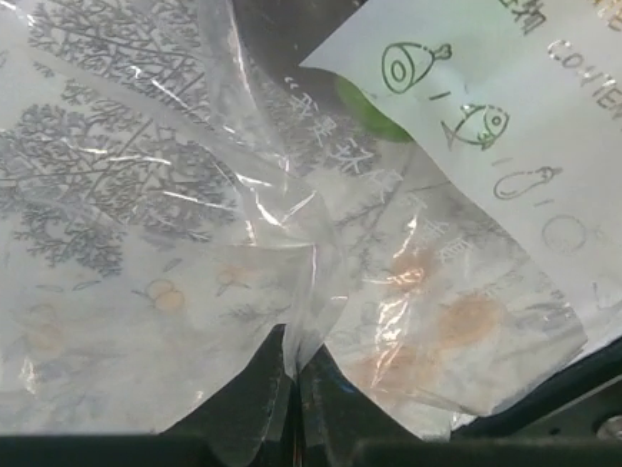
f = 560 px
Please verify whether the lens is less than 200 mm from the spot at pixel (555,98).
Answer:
Yes
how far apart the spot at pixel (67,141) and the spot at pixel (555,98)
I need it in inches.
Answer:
Roughly 5.2 in
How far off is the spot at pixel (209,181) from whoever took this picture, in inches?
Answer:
Roughly 7.2 in
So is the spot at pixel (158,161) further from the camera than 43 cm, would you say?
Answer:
No
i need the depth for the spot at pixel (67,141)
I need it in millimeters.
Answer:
Roughly 168 mm
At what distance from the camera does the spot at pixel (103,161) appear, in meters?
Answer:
Roughly 0.173 m
